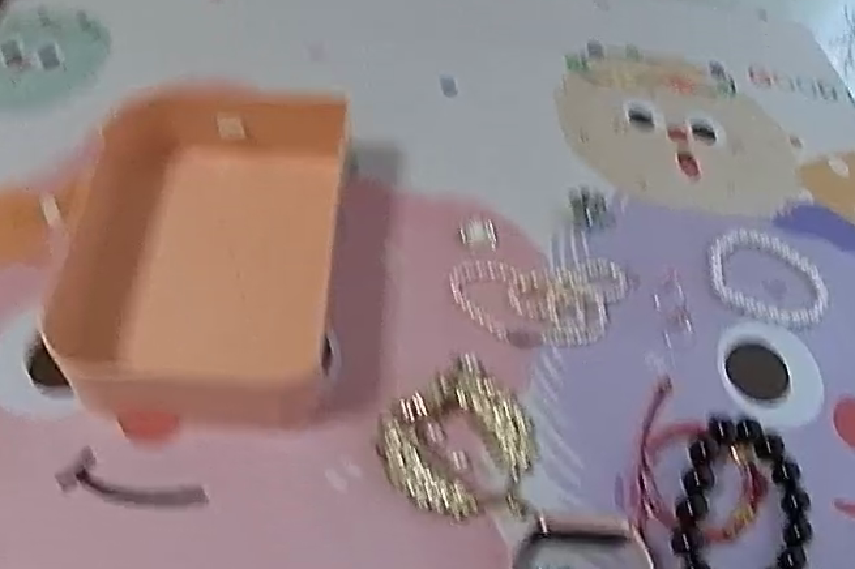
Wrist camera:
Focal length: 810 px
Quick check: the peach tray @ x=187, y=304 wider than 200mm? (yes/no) No
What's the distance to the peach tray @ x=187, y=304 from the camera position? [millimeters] 394mm or so.
